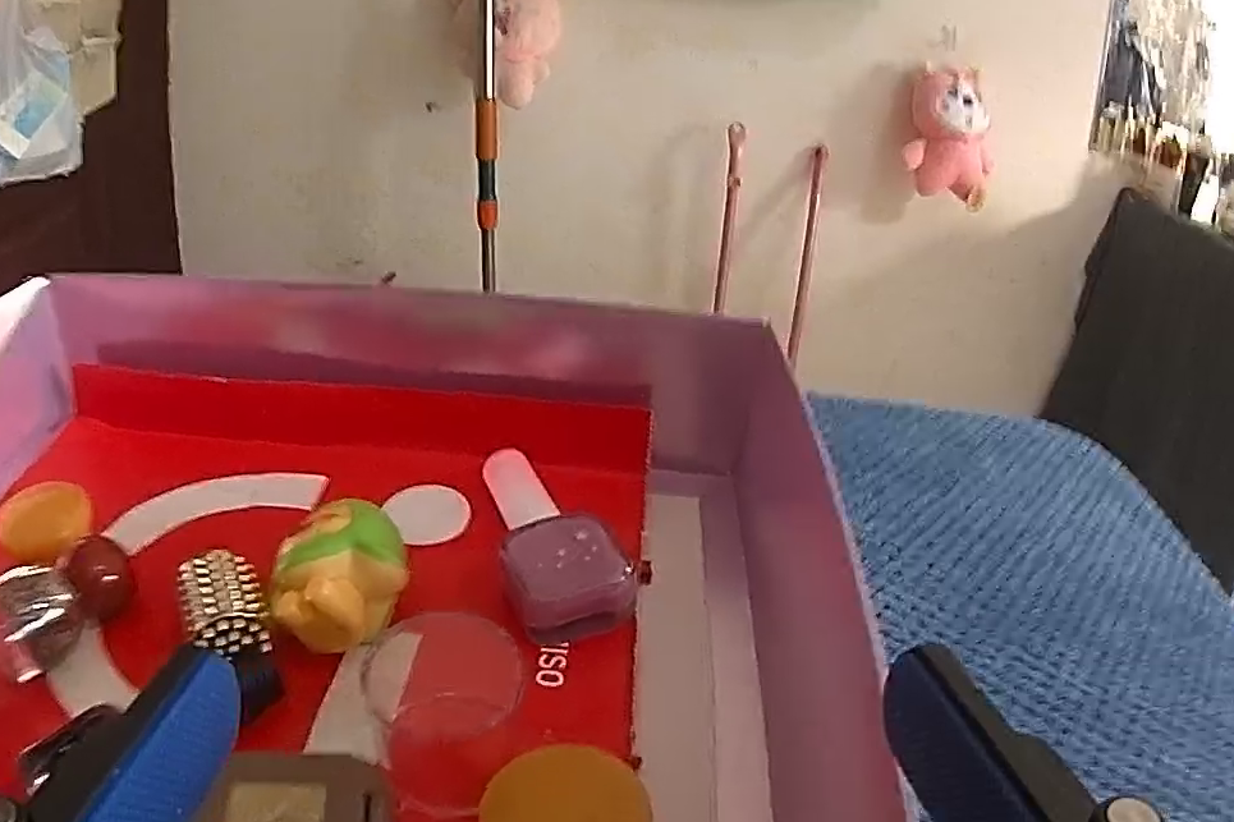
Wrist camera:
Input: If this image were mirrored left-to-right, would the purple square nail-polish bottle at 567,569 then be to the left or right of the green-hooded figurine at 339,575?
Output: Left.
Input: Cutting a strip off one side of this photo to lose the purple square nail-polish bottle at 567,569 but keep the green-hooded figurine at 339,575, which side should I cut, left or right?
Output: Right.
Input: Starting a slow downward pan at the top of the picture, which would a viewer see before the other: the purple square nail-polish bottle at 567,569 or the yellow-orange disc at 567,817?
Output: The purple square nail-polish bottle.
